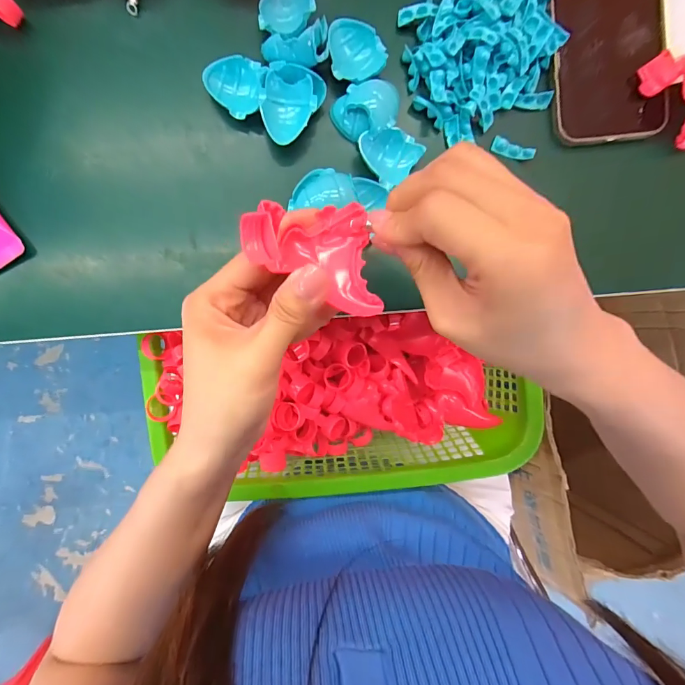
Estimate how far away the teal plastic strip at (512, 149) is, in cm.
28.3
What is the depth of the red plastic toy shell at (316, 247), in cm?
19.2
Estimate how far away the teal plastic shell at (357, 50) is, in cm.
27.3
